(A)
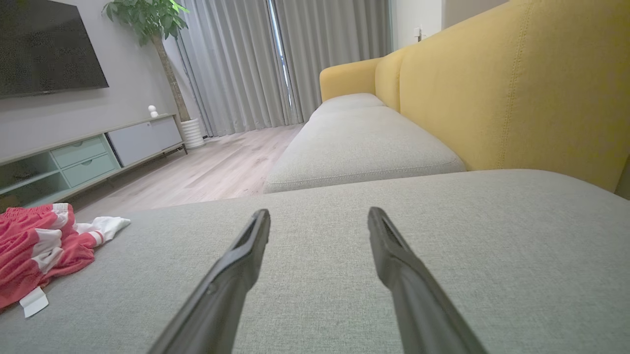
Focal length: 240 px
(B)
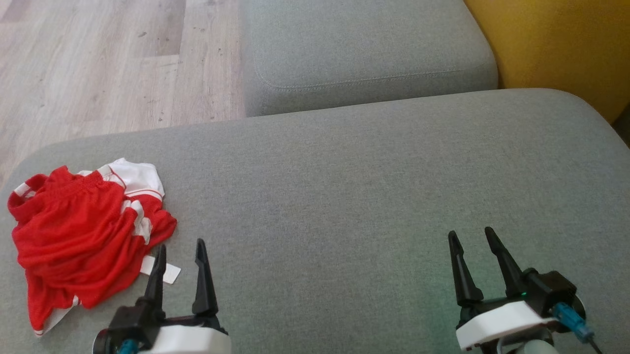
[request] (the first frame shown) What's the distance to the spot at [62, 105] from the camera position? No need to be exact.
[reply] That's 6 feet.
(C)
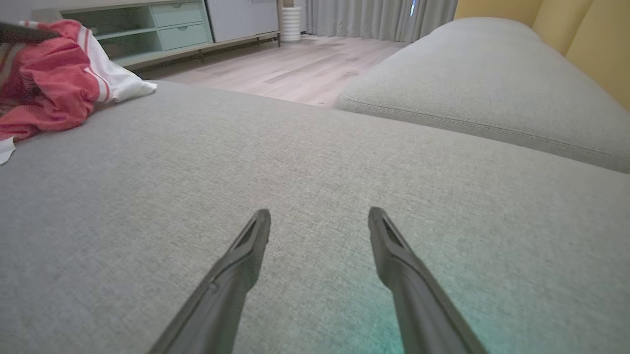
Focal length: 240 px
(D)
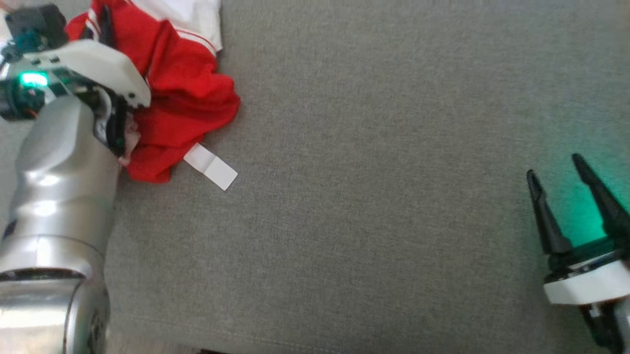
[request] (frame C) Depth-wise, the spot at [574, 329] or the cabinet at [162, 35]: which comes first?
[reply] the spot at [574, 329]
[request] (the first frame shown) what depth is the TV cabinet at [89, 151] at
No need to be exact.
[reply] It's roughly 6 feet from the lens.
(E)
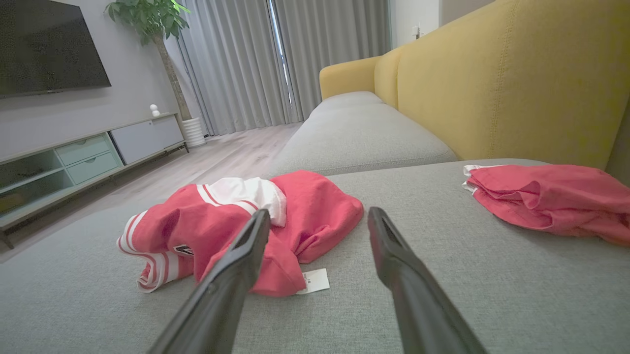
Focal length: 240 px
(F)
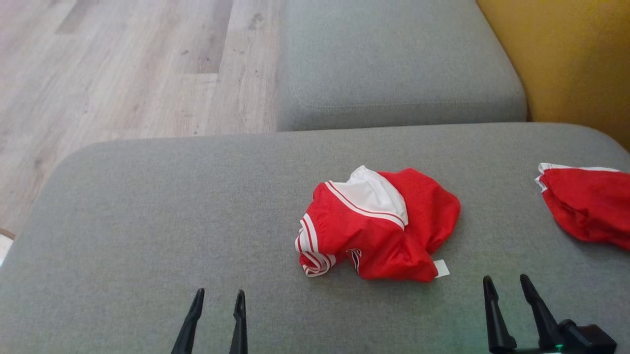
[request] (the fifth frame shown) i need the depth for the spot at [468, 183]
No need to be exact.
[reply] About 1 foot.
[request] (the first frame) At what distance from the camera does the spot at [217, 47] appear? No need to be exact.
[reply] 11 feet or so.
